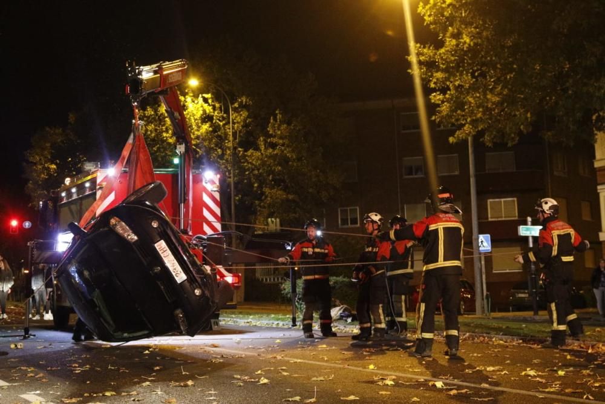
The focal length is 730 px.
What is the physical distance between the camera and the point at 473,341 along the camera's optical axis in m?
11.5

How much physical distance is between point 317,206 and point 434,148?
44.4ft

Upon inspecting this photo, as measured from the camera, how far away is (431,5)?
52.4ft

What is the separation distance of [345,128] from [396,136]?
1050 centimetres

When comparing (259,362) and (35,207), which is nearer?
(259,362)

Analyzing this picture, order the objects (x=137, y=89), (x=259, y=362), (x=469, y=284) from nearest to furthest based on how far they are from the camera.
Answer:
(x=259, y=362) → (x=137, y=89) → (x=469, y=284)

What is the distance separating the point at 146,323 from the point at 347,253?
27.9 metres

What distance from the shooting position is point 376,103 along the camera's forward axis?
4431 centimetres

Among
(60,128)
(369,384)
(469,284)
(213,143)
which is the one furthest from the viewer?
(60,128)

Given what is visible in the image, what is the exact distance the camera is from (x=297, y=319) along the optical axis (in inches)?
698

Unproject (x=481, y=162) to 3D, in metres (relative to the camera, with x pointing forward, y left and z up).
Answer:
(44.00, -10.75, 2.37)

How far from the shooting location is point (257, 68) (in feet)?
102

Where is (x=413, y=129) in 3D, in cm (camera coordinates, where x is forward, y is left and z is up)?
(4494, -682, 442)

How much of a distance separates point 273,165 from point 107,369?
2176 cm

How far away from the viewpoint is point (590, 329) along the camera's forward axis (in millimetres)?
13156

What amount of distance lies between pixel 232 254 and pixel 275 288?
24519 mm

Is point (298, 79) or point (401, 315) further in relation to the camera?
point (298, 79)

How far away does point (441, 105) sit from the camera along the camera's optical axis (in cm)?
1722

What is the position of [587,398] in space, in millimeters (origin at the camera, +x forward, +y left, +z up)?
(6398, -2490, -1715)

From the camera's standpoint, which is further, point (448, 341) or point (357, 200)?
point (357, 200)

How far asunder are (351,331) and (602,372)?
6.14m

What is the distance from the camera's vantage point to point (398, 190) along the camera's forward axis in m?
45.1

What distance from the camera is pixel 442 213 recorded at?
9.38m
